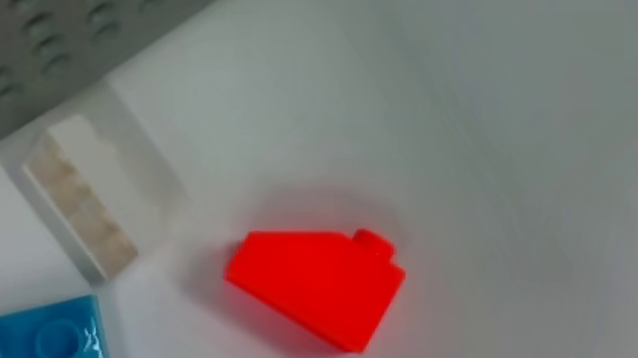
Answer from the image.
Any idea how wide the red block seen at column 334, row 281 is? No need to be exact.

19 mm.

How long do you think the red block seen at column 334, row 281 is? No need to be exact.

29 mm.

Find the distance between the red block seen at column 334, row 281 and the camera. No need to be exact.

181 mm.

